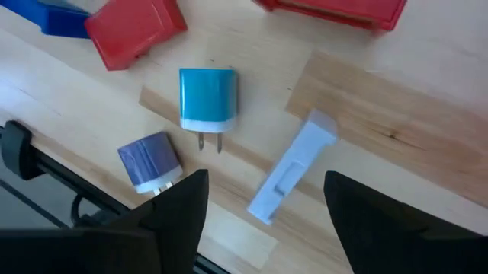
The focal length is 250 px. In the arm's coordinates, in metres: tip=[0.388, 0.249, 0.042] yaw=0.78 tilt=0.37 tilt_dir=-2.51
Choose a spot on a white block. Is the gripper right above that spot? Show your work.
White block: at (317, 134)
Going straight down, the gripper lands at: (277, 166)
Offset right in the picture: about 0.018 m
Offset up in the picture: about 0.018 m
Picture right, in the arm's axes = (cos(yaw), sin(yaw)) = (cos(0.78), sin(0.78)) = (0.711, 0.703)
Picture up, in the arm's axes = (-sin(yaw), cos(yaw)) = (-0.703, 0.711)
Move = offset right * picture right + offset up * picture up = 0.018 * (0.711, 0.703) + 0.018 * (-0.703, 0.711) = (0.000, 0.025) m
Goal = tip + move = (0.388, 0.249) + (0.000, 0.025) = (0.388, 0.274) m
Distance to move = sqrt(0.000^2 + 0.025^2) = 0.025 m
Lined up (within 0.02 m)? 0.025 >= 0.02, so no
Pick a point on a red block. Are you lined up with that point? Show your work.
Red block: at (133, 23)
Going straight down, the gripper lands at: (277, 166)
Offset right in the picture: about -0.095 m
Offset up in the picture: about 0.072 m
Picture right, in the arm's axes = (cos(yaw), sin(yaw)) = (cos(0.78), sin(0.78)) = (0.711, 0.703)
Picture up, in the arm's axes = (-sin(yaw), cos(yaw)) = (-0.703, 0.711)
Move = offset right * picture right + offset up * picture up = -0.095 * (0.711, 0.703) + 0.072 * (-0.703, 0.711) = (-0.118, -0.016) m
Goal = tip + move = (0.388, 0.249) + (-0.118, -0.016) = (0.270, 0.233) m
Distance to move = sqrt((-0.118)^2 + (-0.016)^2) = 0.119 m
Lined up (within 0.02 m)? 0.119 >= 0.02, so no
